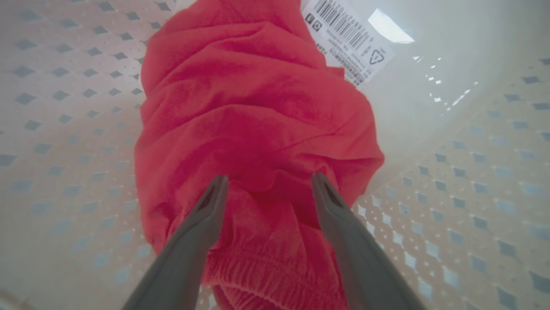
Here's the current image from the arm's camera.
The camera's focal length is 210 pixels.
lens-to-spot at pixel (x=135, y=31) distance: 15.1 cm
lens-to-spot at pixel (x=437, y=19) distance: 14.0 cm
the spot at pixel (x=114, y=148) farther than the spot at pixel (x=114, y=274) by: 4.8 cm
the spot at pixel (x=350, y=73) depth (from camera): 16.8 cm
